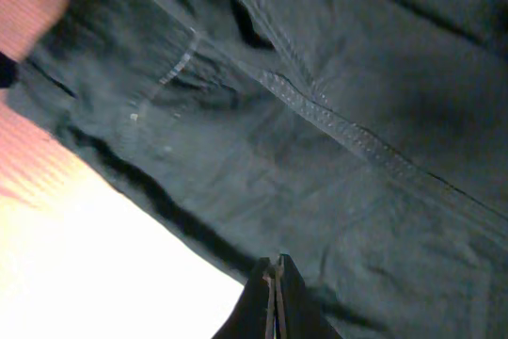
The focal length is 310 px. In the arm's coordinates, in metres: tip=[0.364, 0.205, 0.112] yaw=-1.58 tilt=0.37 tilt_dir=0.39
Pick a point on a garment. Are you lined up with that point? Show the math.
Garment: at (336, 132)
Where the gripper would land: (298, 202)
Offset right in the picture ~ 0.025 m
Offset up in the picture ~ 0.049 m
Picture right, in the arm's axes = (cos(yaw), sin(yaw)) = (cos(-1.58), sin(-1.58)) = (-0.009, -1.000)
Picture up, in the arm's axes = (-sin(yaw), cos(yaw)) = (1.000, -0.009)
Move = offset right * picture right + offset up * picture up = 0.025 * (-0.009, -1.000) + 0.049 * (1.000, -0.009) = (0.049, -0.025) m
New position = tip + move = (0.364, 0.205) + (0.049, -0.025) = (0.413, 0.180) m
Distance to move = sqrt(0.049**2 + (-0.025)**2) = 0.055 m
Lined up (within 0.02 m)? 0.055 >= 0.02, so no
